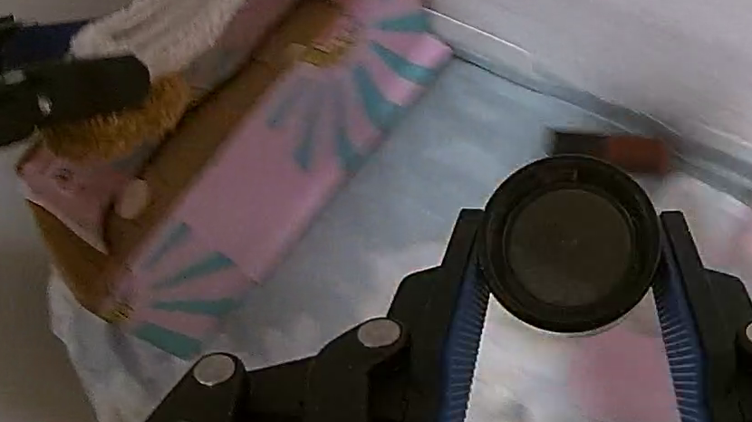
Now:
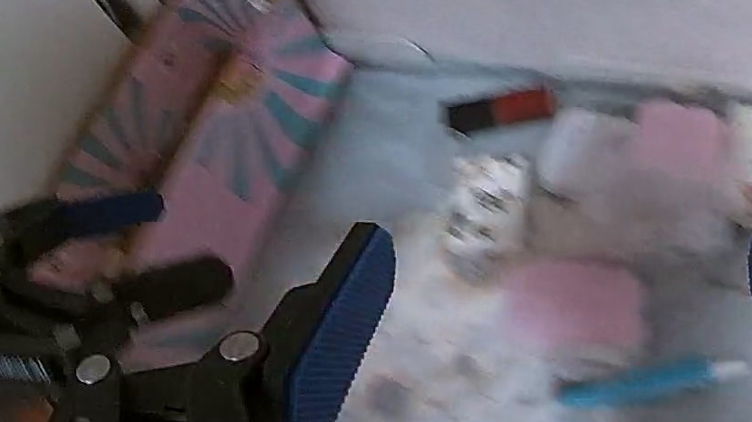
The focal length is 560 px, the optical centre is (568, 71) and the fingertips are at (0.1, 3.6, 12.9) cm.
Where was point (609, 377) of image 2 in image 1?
out of view
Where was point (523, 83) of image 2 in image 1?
[638, 132]
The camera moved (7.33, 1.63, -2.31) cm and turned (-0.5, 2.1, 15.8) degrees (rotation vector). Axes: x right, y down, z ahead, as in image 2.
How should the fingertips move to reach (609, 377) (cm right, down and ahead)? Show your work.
Same point in image 1: out of view, so can't triangulate
Depth ~ 26.1 cm
Right of the camera ~ 2.2 cm
Down from the camera ~ 16.0 cm
Offset = (right, down, depth) - fingertips = (2.2, 16.0, 26.1) - (0.1, 3.6, 12.9) = (2.1, 12.4, 13.2) cm
Would closing now pinch that exact spot? no
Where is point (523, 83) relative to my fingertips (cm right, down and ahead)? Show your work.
Same point in image 1: (638, 132)
Lens distortion: small
With the camera's turn undone = (638, 132) rotated by (0.5, -2.1, -15.8) degrees = (631, 108)
Shift in x = 631 - 523 = 108 px
Pixels from centre = 631 - 568 = 63 px
Depth = (focal length * move right - pixels from centre * move ahead) / shift = (560 * 7.33 - 63 * (-2.31)) / 108 = (4104.8 - (-145.53)) / 108 = 4250.33 / 108 = 39.4 cm
Right of the camera = (x - centre x) * depth / focal length = (523 - 568) * 39.4 / 560 = -3.2 cm
Down from the camera = (y - centre y) * depth / focal length = (83 - 71) * 39.4 / 560 = 0.8 cm
Offset = (right, down, depth) - fingertips = (-3.2, 0.8, 39.4) - (0.1, 3.6, 12.9) = (-3.3, -2.8, 26.5) cm
Would closing now pinch that exact spot? no
